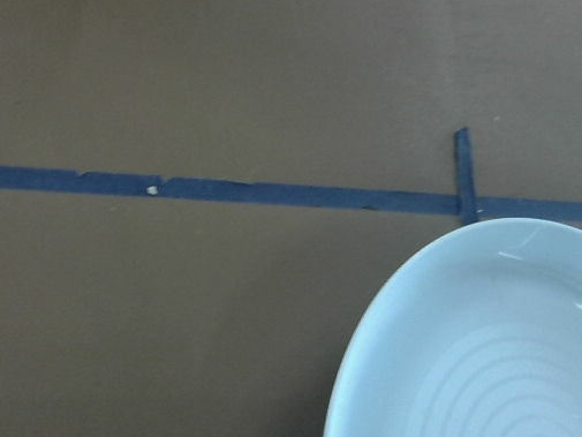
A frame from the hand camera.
What's the depth to the point at (217, 190)?
(a) 18.8 in (b) 40.5 in (c) 8.7 in (d) 87.1 in
Answer:
(c) 8.7 in
I want to know how far the point at (546, 391) is from the camera.
(a) 5.6 in (b) 8.1 in
Answer:
(b) 8.1 in
i need the depth for the point at (528, 363)
(a) 15.0 in (b) 8.1 in
Answer:
(b) 8.1 in
